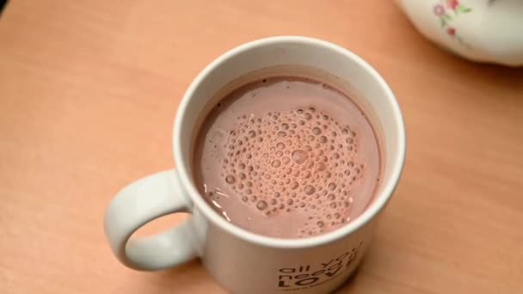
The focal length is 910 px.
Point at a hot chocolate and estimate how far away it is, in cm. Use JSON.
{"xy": [286, 157], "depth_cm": 36.0}
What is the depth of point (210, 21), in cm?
44.4
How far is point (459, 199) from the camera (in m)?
0.397
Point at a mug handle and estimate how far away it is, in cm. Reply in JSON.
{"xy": [142, 213], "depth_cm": 32.4}
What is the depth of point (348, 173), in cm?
35.9
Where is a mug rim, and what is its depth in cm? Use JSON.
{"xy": [283, 241], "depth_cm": 31.3}
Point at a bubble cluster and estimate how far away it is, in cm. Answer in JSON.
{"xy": [294, 167], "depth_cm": 35.9}
